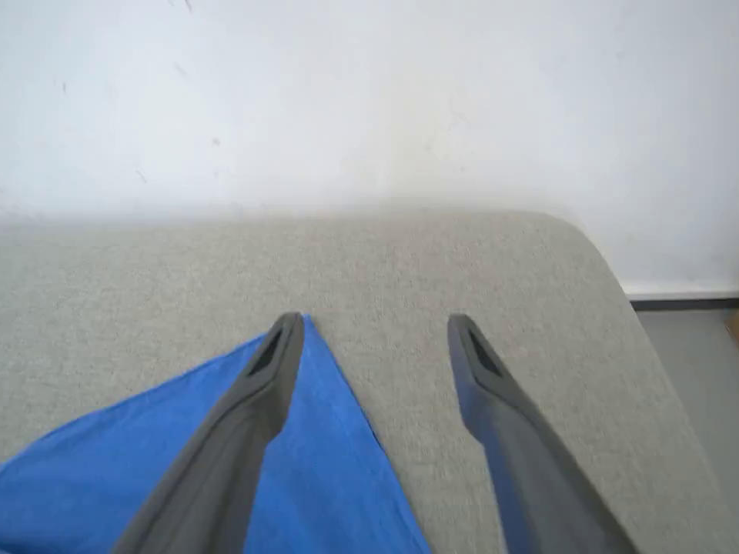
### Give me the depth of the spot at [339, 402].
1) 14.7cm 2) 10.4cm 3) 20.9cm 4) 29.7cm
4

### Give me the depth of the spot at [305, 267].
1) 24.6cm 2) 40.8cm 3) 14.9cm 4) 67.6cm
2

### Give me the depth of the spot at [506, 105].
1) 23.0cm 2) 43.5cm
2

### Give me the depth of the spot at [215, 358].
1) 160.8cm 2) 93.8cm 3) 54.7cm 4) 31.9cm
4

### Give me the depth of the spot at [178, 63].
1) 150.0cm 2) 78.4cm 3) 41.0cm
3

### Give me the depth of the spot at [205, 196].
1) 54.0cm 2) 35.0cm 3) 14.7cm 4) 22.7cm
1

